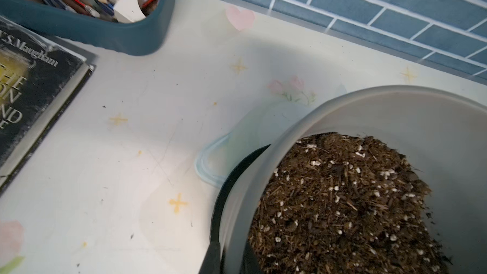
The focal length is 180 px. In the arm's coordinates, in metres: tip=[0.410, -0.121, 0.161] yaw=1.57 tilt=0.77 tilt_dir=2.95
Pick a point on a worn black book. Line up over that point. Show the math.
Worn black book: pixel (30, 73)
Spot straight below the gripper: (229, 244)
Offset right in the picture ≈ -0.230 m
Offset up in the picture ≈ 0.165 m
Picture right, in the arm's axes = (cos(yaw), sin(yaw)) = (cos(1.57), sin(1.57)) = (0.001, 1.000)
Picture up, in the arm's axes = (-sin(yaw), cos(yaw)) = (-1.000, 0.001)
Move = offset right · picture right + offset up · picture up = -0.230 · (0.001, 1.000) + 0.165 · (-1.000, 0.001) = (-0.165, -0.230) m
Target = tip + move = (0.410, -0.121) + (-0.165, -0.230) = (0.245, -0.351) m
Length of the move = √((-0.165)² + (-0.230)²) = 0.283 m
Lined up already (within 0.02 m)? 0.283 ≥ 0.02, so no
